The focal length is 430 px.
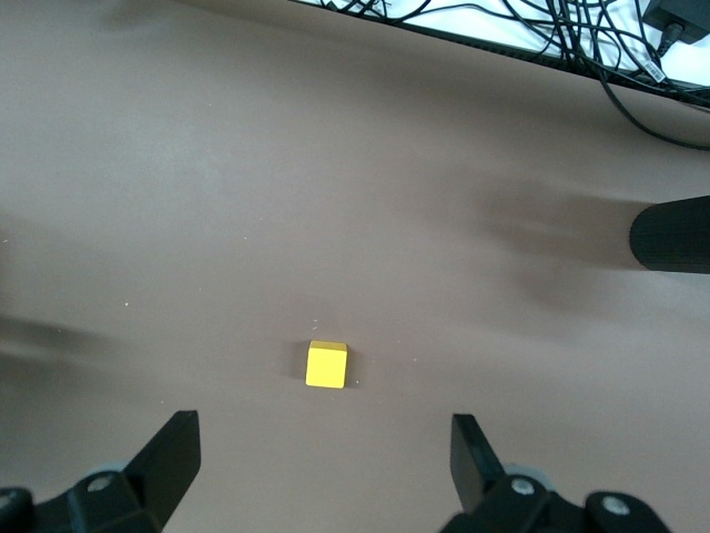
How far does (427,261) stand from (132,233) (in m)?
0.412

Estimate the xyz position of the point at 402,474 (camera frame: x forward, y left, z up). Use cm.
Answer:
(61.2, -6.4, -29.5)

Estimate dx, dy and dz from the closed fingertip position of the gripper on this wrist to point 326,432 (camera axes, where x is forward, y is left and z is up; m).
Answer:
(0.444, 0.033, -0.173)

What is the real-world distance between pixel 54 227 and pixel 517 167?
2.127ft

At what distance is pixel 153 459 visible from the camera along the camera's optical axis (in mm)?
118

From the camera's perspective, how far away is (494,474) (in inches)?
4.46

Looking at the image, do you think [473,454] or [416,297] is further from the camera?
[416,297]

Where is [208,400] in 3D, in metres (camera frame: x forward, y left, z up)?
(0.604, 0.212, -0.186)

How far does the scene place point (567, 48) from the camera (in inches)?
23.22

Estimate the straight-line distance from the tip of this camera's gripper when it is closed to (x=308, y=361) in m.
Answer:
0.397

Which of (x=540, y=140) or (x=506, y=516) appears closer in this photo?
(x=506, y=516)

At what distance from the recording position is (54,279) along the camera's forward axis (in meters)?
0.594

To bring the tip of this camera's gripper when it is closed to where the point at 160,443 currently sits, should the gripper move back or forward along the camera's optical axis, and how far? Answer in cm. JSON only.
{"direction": "back", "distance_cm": 3.9}

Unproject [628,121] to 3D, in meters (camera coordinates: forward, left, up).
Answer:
(0.593, -0.377, 0.204)

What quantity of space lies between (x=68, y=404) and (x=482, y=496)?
0.674m

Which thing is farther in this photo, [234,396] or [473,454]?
[234,396]

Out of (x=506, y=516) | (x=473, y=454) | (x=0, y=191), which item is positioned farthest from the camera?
(x=0, y=191)

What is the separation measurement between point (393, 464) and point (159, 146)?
0.554 metres

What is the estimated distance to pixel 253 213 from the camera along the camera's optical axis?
0.593m

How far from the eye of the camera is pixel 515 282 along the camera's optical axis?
0.601 metres

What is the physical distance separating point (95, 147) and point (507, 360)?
646 mm

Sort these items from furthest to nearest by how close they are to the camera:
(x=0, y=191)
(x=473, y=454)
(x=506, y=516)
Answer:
1. (x=0, y=191)
2. (x=473, y=454)
3. (x=506, y=516)

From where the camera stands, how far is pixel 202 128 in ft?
1.928

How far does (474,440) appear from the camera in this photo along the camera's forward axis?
12.6 centimetres

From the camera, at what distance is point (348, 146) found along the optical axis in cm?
59.1

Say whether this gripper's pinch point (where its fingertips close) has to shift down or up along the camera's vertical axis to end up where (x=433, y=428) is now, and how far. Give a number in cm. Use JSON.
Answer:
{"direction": "down", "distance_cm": 16.8}
